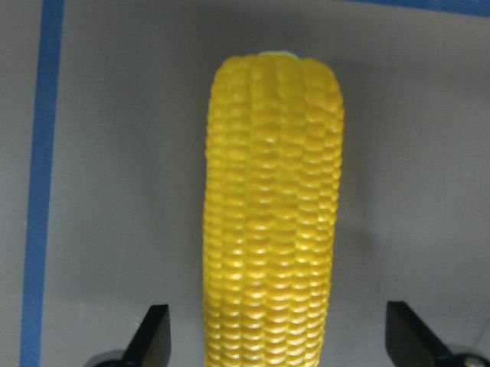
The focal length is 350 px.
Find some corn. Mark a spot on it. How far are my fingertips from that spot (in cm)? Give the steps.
Where the fingertips would meet: pixel (274, 311), depth ~ 16.0 cm
Corn: pixel (276, 115), depth ~ 11.2 cm
Forward = object depth - fingertip depth = 11.2 - 16.0 = -4.8 cm
Right of the fingertips ~ -0.3 cm
Down from the fingertips ~ -8.0 cm
Straight-line distance = sqrt(forward**2 + right**2 + down**2) = sqrt((-4.8)**2 + (-0.3)**2 + (-8.0)**2) = 9.3 cm
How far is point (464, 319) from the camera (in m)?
0.162
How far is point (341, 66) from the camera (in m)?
0.154
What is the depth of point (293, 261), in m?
0.114
